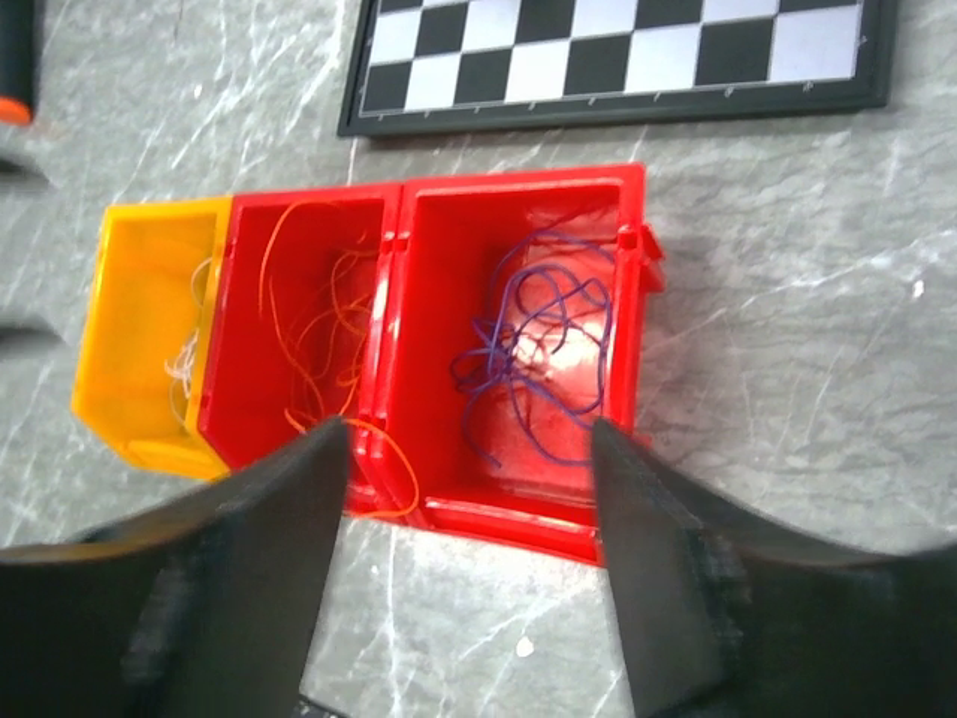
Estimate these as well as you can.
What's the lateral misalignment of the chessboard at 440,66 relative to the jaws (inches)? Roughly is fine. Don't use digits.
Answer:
One inch left.
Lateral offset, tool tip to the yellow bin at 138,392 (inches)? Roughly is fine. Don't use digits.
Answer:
Ten inches left.
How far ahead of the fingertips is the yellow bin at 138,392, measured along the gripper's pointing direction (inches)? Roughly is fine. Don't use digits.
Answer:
Six inches.
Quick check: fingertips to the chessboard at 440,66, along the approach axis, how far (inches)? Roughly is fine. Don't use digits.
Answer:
Twelve inches.
